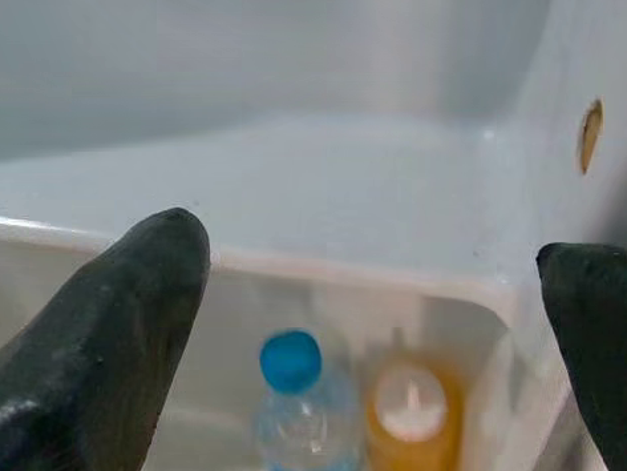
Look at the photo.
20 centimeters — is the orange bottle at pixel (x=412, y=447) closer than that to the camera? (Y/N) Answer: N
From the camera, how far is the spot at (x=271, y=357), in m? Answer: 0.271 meters
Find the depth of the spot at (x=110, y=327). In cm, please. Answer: 6.6 centimeters
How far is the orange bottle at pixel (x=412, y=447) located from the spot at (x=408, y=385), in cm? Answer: 3.1 centimeters
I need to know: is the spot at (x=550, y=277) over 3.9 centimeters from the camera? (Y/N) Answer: Y
